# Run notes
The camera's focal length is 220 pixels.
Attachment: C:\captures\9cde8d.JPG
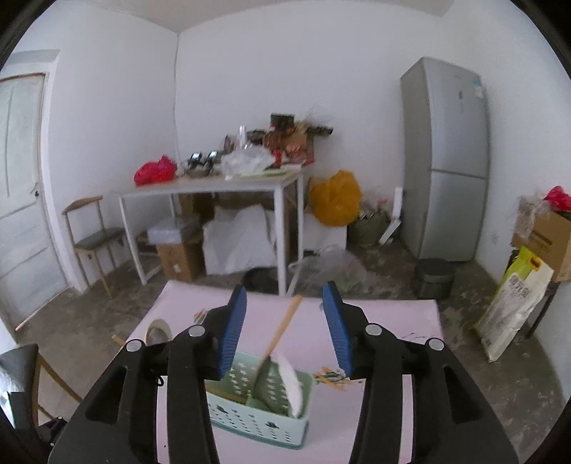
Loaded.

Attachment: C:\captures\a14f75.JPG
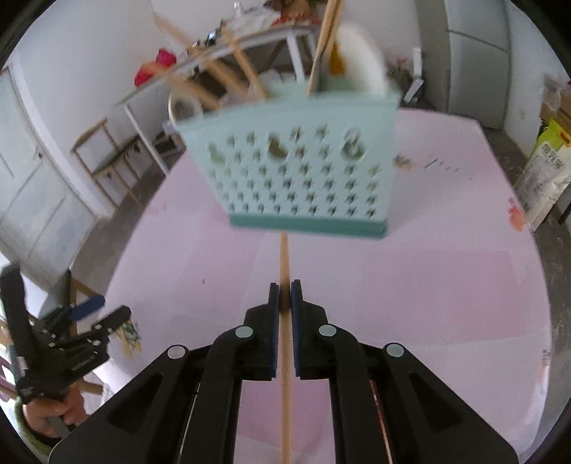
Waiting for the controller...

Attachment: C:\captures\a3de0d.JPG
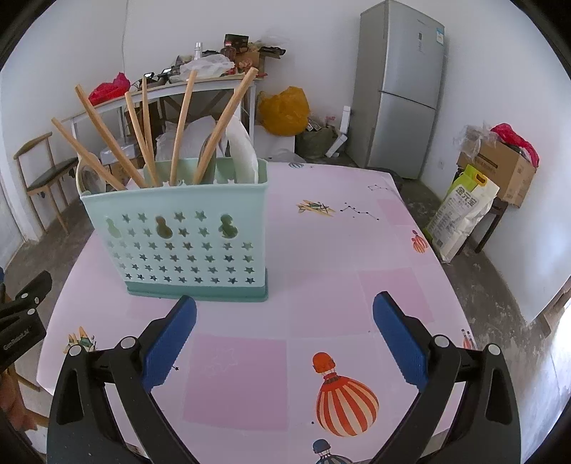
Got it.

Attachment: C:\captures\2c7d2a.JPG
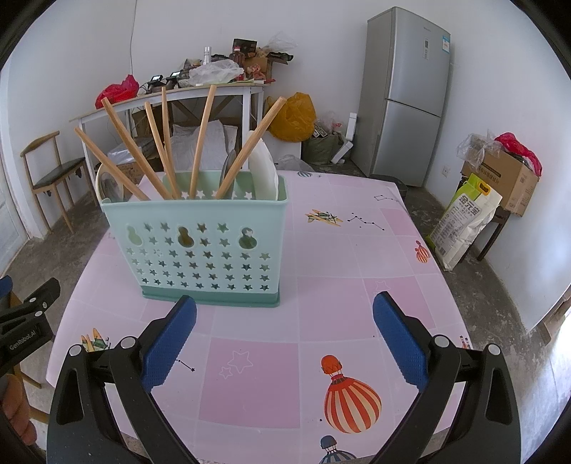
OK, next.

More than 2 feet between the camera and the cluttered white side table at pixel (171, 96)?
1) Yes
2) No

1

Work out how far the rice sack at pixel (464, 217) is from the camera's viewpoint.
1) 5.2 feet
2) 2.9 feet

2

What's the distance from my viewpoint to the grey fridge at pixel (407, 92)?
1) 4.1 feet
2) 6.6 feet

1

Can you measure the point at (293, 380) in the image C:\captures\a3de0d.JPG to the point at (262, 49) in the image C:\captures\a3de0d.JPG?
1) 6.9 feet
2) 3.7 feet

1

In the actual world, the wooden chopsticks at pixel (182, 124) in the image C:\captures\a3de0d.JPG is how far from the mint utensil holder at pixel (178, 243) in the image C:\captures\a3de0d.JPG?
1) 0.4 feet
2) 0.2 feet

1

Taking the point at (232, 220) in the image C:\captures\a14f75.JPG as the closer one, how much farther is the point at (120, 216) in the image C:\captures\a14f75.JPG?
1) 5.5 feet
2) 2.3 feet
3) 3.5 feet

3

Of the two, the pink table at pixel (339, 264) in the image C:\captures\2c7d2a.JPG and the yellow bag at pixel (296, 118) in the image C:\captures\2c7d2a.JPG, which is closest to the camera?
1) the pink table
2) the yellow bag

1

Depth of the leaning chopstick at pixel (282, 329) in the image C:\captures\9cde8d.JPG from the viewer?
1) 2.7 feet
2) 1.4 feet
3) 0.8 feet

2

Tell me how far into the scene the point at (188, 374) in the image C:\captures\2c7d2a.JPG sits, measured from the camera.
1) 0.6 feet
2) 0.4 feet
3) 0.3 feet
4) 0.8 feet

1

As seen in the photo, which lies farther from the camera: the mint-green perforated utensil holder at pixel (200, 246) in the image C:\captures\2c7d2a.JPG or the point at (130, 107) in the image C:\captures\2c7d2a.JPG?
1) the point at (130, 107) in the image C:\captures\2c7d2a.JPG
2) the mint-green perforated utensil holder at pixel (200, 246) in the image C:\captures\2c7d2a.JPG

1

